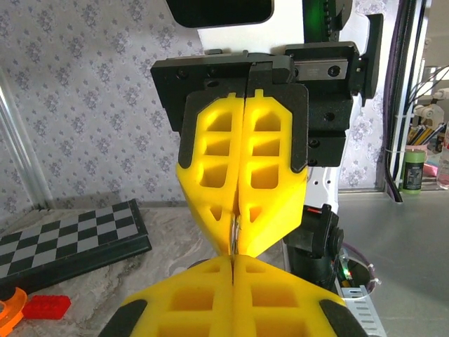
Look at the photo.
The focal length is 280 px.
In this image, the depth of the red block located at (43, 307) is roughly 45.3 centimetres.
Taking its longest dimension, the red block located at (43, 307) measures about 7.0 centimetres.
